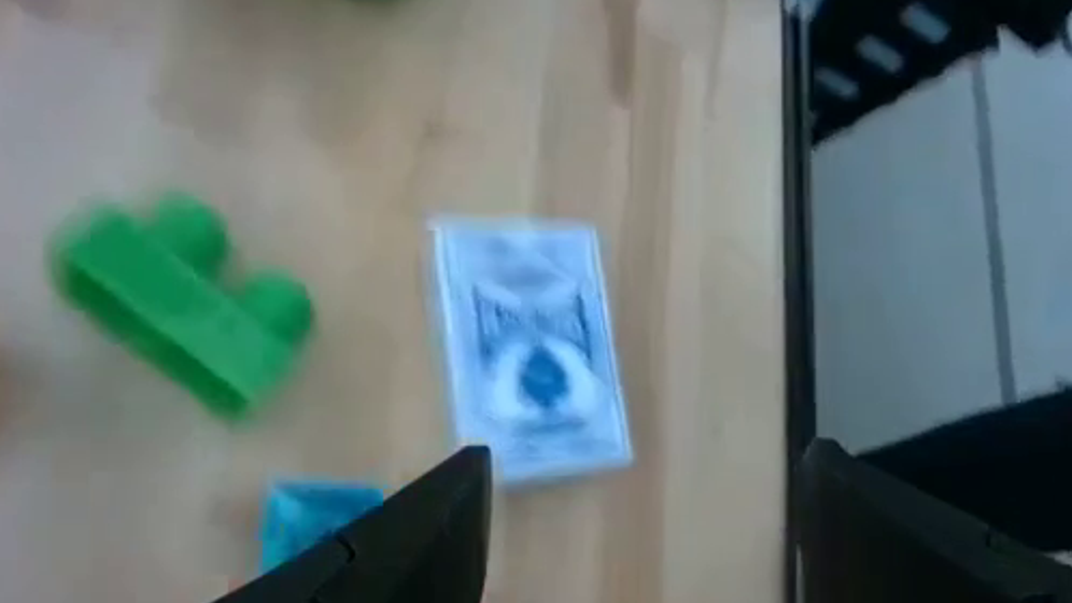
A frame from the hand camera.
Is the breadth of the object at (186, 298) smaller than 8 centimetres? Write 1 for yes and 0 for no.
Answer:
1
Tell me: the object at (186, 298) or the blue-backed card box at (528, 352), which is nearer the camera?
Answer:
the object at (186, 298)
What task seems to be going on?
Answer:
Probably picking up tabletop objects
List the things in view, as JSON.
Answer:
["wooden table", "green toy block", "blue and white card box", "blue object", "black gripper fingers"]
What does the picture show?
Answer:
A blurry view from a gripper over a wooden table holding a green toy block, a blue and white card box with a spade-like mark, and a partly hidden blue object.
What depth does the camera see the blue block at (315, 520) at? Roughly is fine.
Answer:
20 centimetres
